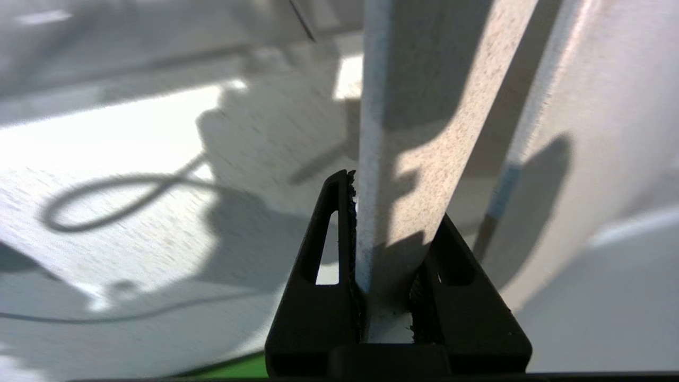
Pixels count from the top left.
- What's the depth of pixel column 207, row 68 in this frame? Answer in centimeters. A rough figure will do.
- Roughly 19 cm.
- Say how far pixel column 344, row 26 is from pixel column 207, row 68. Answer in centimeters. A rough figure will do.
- Roughly 8 cm.
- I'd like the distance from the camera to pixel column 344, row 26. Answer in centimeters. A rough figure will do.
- Roughly 18 cm.
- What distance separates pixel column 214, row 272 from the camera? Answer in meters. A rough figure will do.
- Roughly 0.28 m.
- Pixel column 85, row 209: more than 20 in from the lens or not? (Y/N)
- N.
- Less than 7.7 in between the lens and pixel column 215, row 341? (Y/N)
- N.
